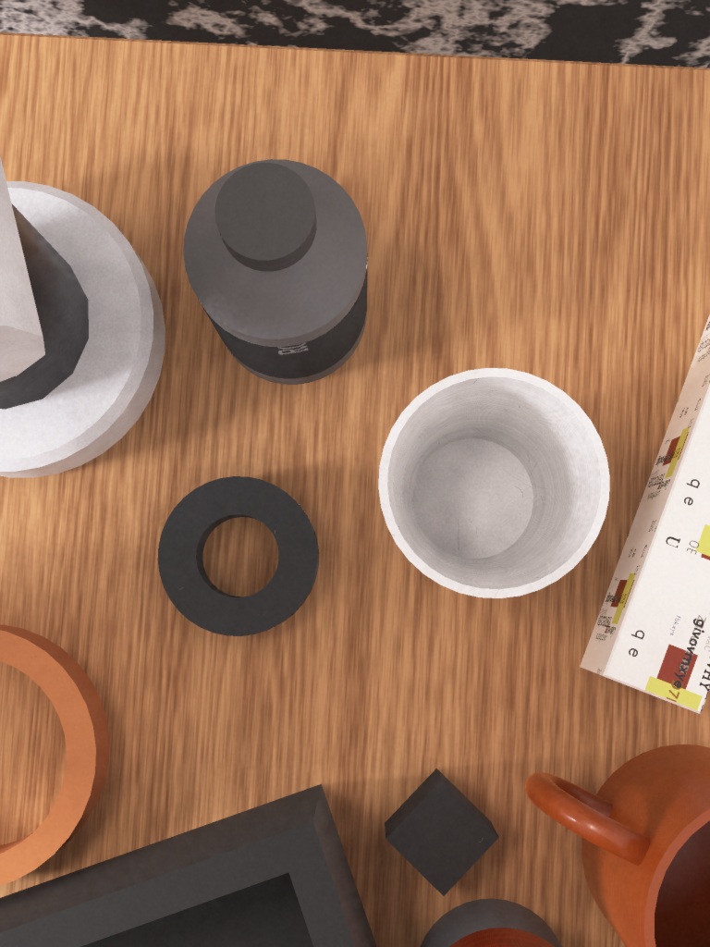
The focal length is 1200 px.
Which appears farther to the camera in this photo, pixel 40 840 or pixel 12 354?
pixel 40 840

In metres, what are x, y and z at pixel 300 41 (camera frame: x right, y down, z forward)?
(-0.037, -0.296, 0.823)

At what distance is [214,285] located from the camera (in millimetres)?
389

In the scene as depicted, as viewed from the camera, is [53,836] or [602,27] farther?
[602,27]

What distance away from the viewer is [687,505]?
0.435 meters

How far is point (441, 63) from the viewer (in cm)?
50.1

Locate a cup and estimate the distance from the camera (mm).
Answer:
[494,483], 481 mm

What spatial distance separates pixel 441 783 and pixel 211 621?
0.348ft

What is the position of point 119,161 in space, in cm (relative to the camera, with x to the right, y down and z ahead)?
(-9.7, -12.9, 49.8)

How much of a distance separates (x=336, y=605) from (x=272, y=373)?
96 millimetres

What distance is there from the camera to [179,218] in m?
0.496

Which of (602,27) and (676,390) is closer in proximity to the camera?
(676,390)

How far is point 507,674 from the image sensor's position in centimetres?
47.8

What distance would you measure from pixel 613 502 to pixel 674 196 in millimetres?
129

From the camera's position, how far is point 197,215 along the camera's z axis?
396 millimetres

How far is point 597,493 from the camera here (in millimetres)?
403

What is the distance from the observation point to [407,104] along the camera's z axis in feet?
1.638

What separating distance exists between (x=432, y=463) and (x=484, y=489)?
2.3 cm
